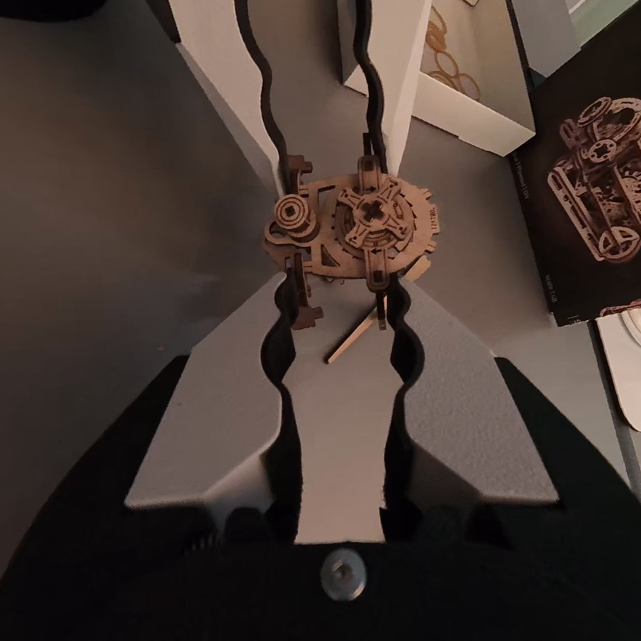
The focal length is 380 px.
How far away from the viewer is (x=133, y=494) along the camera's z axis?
0.068 metres

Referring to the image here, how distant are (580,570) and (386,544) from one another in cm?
2.8

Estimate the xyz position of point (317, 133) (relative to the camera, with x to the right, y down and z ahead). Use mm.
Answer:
(0, -115, 233)

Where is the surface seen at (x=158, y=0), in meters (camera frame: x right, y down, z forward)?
(-0.045, -0.091, 0.110)

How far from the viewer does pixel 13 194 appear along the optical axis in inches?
6.05

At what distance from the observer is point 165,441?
2.98 inches

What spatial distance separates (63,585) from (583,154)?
1.179ft

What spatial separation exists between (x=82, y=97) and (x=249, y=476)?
0.613ft

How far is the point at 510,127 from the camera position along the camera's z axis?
290 millimetres

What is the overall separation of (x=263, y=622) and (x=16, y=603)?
34 millimetres

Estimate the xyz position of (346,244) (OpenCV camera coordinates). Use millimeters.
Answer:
(10, -29, 142)

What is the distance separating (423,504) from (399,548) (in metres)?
0.021

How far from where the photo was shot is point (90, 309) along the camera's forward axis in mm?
156

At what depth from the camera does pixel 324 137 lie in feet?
0.770

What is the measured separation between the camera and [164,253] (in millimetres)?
174

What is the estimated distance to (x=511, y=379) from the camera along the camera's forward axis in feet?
0.276

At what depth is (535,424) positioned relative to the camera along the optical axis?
2.87 inches

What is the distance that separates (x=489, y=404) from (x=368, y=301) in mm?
145
